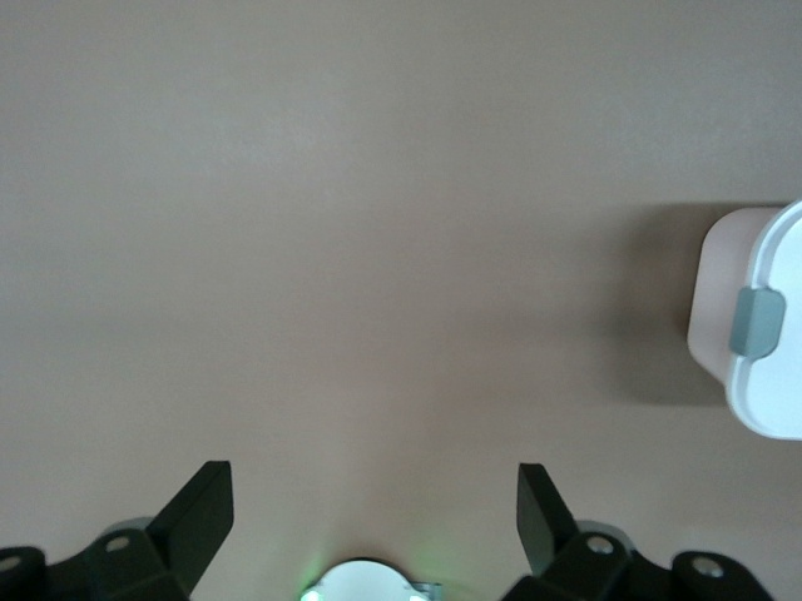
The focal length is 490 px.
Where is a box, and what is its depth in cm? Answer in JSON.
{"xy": [758, 324], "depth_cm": 43.6}
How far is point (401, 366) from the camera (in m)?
0.633
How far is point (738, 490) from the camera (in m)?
0.656
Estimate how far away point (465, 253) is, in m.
0.594
